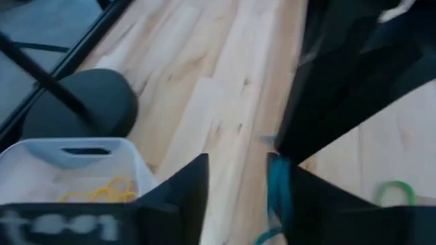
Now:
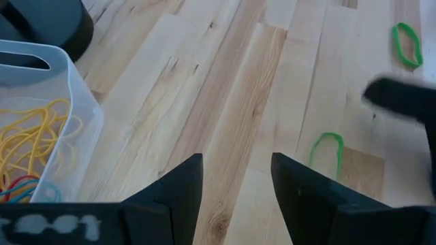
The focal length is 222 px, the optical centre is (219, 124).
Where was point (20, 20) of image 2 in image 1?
[80, 108]
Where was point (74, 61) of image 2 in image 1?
[126, 136]
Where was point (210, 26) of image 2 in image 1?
[245, 84]
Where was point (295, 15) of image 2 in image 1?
hidden
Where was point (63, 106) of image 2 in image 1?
[122, 182]
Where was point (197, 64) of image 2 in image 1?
[241, 124]
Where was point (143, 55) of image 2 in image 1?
[187, 121]
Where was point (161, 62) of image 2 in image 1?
[206, 126]
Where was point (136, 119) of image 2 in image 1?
hidden
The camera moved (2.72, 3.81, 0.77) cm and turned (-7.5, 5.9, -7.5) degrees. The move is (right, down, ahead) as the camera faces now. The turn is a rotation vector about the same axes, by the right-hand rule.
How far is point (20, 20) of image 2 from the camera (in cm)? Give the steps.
Same point in image 1: (80, 108)
Lens distortion: small
Corrected for the turn = (80, 108) rotated by (7.5, -5.9, 7.5) degrees = (48, 54)
Disparity in y = 54 - 20 = 34 px
Pixels from centre = 54 - 124 = -70 px
Depth = (focal length * move down - pixels from centre * move ahead) / disparity = (222 * 3.81 - (-70) * 0.77) / 34 = (845.82 - (-53.9)) / 34 = 899.72 / 34 = 26.5 cm
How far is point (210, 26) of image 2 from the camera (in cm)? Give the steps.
Same point in image 1: (245, 84)
Lens distortion: small
Corrected for the turn = (245, 84) rotated by (7.5, -5.9, 7.5) degrees = (230, 56)
Disparity in y = 56 - 26 = 30 px
Pixels from centre = 56 - 124 = -68 px
Depth = (focal length * move down - pixels from centre * move ahead) / disparity = (222 * 3.81 - (-68) * 0.77) / 30 = (845.82 - (-52.36)) / 30 = 898.18 / 30 = 29.9 cm
